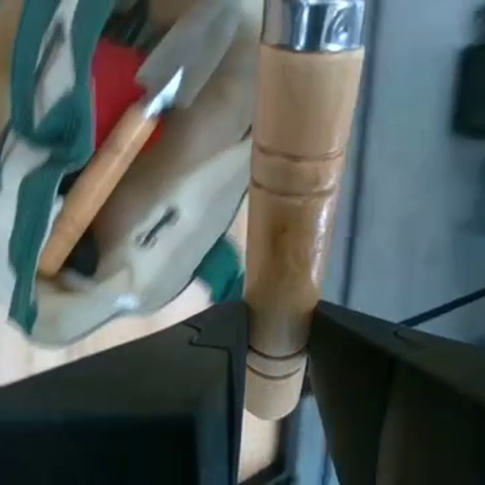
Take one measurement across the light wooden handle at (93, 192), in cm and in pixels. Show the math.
Real size ≈ 1.6 cm
Opposite edges: (77, 181), (105, 200)
Apparent size = √((105 − 77)² + (200 − 181)²) = 34 px
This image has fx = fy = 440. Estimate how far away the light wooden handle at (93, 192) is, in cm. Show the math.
Depth = focal length × real size ÷ apparent size = 440 × 1.6 ÷ 34 = 20.7 cm
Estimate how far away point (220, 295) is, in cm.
20.1
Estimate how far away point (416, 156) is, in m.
2.45
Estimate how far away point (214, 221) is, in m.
0.21
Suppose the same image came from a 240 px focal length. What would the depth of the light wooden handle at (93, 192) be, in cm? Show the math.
Depth = focal length × real size ÷ apparent size = 240 × 1.6 ÷ 34 = 11.3 cm
